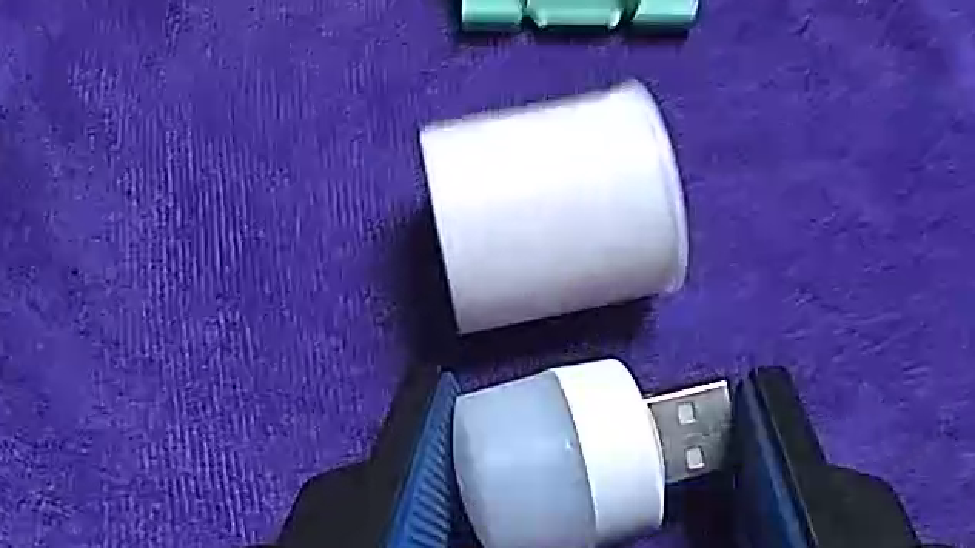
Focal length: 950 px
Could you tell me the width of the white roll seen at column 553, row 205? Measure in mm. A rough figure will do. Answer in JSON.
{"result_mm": 31}
